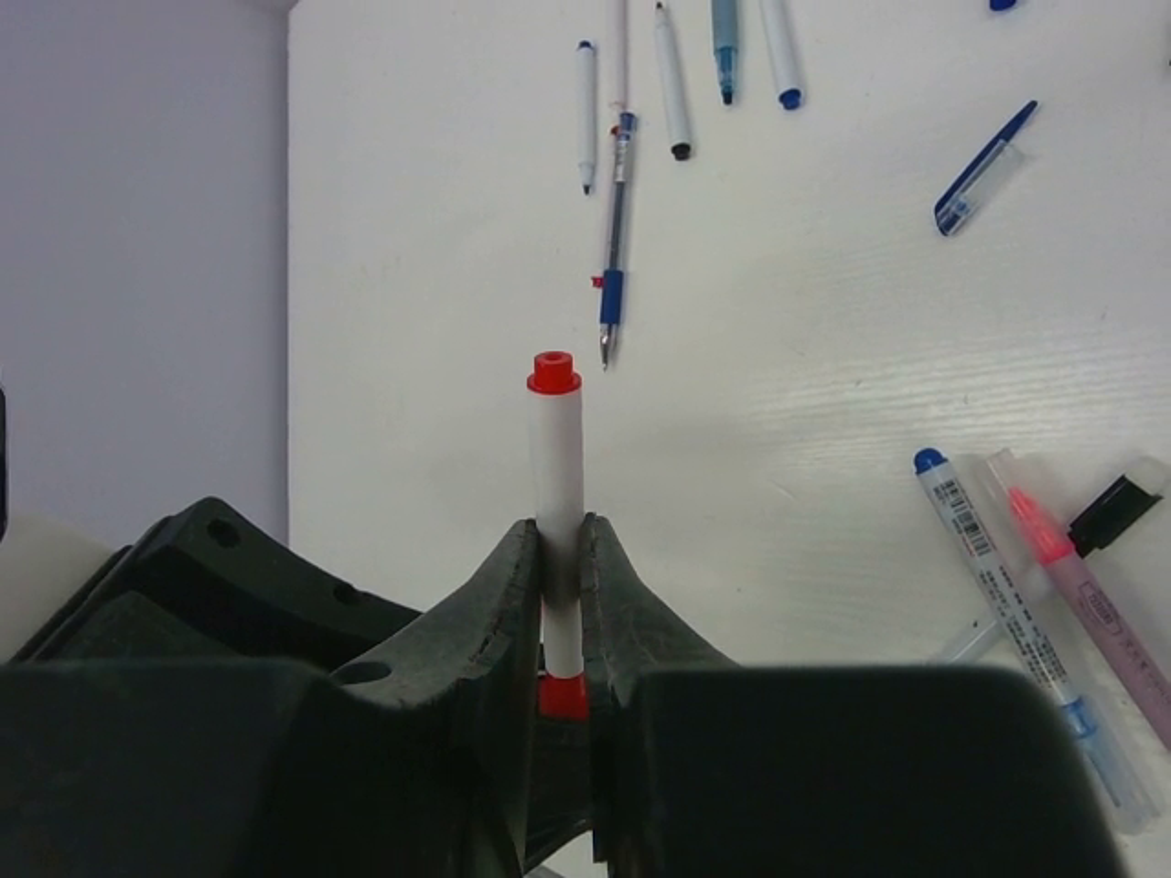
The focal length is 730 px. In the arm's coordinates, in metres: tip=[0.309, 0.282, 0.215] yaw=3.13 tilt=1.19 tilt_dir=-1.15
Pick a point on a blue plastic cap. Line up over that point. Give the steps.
Blue plastic cap: at (928, 458)
Going straight down, the gripper lands at: (925, 533)
Gap right in the image ≈ 0.013 m
Gap up in the image ≈ 0.025 m
Image right, in the arm's axes = (cos(yaw), sin(yaw)) = (cos(3.13), sin(3.13)) = (-1.000, 0.012)
Image up, in the arm's axes = (-sin(yaw), cos(yaw)) = (-0.012, -1.000)
Move = gap right × image right + gap up × image up = 0.013 × (-1.000, 0.012) + 0.025 × (-0.012, -1.000) = (-0.013, -0.025) m
Goal = tip + move = (0.309, 0.282) + (-0.013, -0.025) = (0.296, 0.257) m
Length of the move = √((-0.013)² + (-0.025)²) = 0.028 m
Lined up to begin with (within 0.02 m)? 0.028 ≥ 0.02, so no
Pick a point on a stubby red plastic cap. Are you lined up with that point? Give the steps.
Stubby red plastic cap: at (555, 375)
Going straight down, the gripper lands at: (925, 533)
Gap right in the image ≈ 0.021 m (measured in the arm's xy plane; from this camera angle, the point appears left of the landing spot)
Gap up in the image ≈ 0.027 m
Image right, in the arm's axes = (cos(yaw), sin(yaw)) = (cos(3.13), sin(3.13)) = (-1.000, 0.012)
Image up, in the arm's axes = (-sin(yaw), cos(yaw)) = (-0.012, -1.000)
Move = gap right × image right + gap up × image up = 0.021 × (-1.000, 0.012) + 0.027 × (-0.012, -1.000) = (-0.021, -0.027) m
Goal = tip + move = (0.309, 0.282) + (-0.021, -0.027) = (0.288, 0.255) m
Length of the move = √((-0.021)² + (-0.027)²) = 0.034 m
Lined up (within 0.02 m)? 0.034 ≥ 0.02, so no
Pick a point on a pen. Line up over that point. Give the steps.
Pen: at (665, 37)
Going straight down, the gripper lands at: (925, 533)
Gap right in the image ≈ -0.104 m
Gap up in the image ≈ 0.253 m
Image right, in the arm's axes = (cos(yaw), sin(yaw)) = (cos(3.13), sin(3.13)) = (-1.000, 0.012)
Image up, in the arm's axes = (-sin(yaw), cos(yaw)) = (-0.012, -1.000)
Move = gap right × image right + gap up × image up = -0.104 × (-1.000, 0.012) + 0.253 × (-0.012, -1.000) = (0.101, -0.254) m
Goal = tip + move = (0.309, 0.282) + (0.101, -0.254) = (0.410, 0.028) m
Length of the move = √(0.101² + (-0.254)²) = 0.273 m
Lined up to begin with (within 0.02 m)? 0.273 ≥ 0.02, so no
